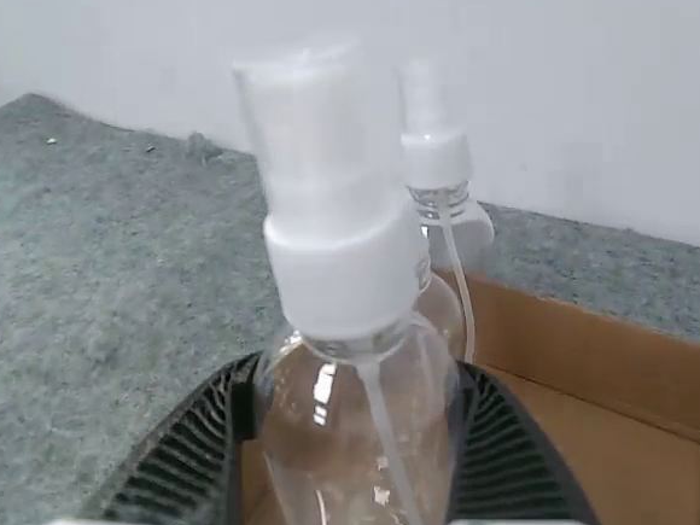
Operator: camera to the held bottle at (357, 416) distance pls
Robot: 3.9 in.
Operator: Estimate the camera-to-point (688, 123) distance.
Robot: 11.5 in.
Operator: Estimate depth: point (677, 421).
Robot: 8.6 in.
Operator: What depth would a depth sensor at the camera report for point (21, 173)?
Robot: 18.0 in.
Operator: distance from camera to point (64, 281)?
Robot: 13.3 in.
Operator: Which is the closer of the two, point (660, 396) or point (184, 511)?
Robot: Point (184, 511).
